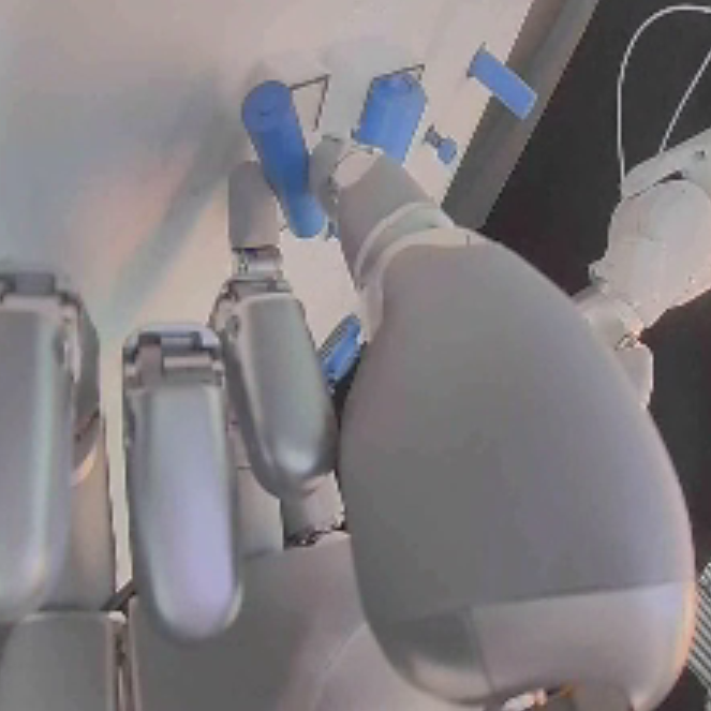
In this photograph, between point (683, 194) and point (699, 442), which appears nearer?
point (683, 194)

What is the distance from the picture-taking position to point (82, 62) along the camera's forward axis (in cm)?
7.4

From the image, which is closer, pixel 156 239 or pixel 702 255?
pixel 156 239

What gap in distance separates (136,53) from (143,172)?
3.0cm

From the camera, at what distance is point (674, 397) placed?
2.896 feet

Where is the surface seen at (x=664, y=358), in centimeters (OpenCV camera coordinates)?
(71.3, 2.6, 86.2)

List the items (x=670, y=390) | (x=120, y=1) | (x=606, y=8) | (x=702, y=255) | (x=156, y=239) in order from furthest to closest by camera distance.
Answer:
(x=670, y=390) → (x=606, y=8) → (x=702, y=255) → (x=156, y=239) → (x=120, y=1)

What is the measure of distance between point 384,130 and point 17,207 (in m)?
0.12

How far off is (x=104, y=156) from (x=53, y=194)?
0.050ft

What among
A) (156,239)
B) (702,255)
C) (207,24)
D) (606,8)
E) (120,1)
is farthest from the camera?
(606,8)

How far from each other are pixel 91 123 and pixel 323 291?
0.20 meters

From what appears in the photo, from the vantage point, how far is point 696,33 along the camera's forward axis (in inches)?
18.79

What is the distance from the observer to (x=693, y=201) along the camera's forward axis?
313 mm

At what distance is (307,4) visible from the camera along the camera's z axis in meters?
0.12

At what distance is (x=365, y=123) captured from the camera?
0.499ft

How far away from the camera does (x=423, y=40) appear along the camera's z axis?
18.3cm

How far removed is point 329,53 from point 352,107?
0.067ft

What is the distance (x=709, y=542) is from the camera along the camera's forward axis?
0.97 m

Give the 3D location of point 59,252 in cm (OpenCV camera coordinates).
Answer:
(-7.9, -2.0, 9.9)

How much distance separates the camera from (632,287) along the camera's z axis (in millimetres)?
360

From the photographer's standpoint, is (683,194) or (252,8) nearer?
(252,8)

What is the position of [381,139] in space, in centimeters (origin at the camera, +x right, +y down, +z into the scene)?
(1.0, -6.5, 15.5)

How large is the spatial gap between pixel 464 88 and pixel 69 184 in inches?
9.71
